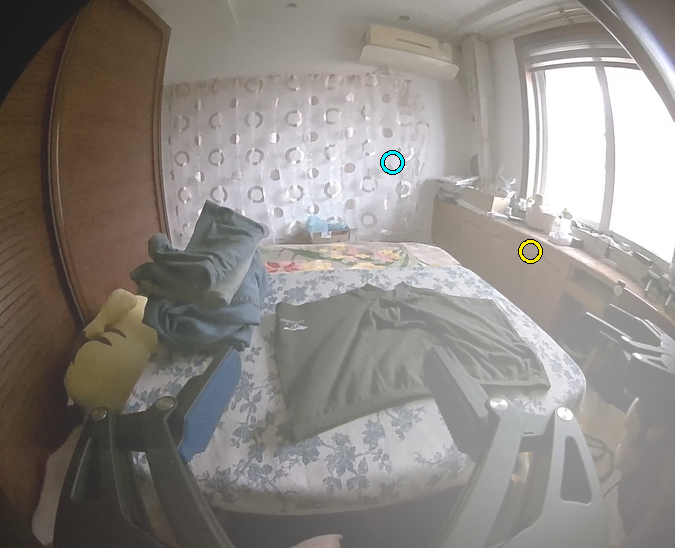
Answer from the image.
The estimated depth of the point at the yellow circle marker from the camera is 119.7 centimeters.
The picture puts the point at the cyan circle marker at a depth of 196.3 centimeters.
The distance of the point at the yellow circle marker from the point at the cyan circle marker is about 130.6 centimeters.
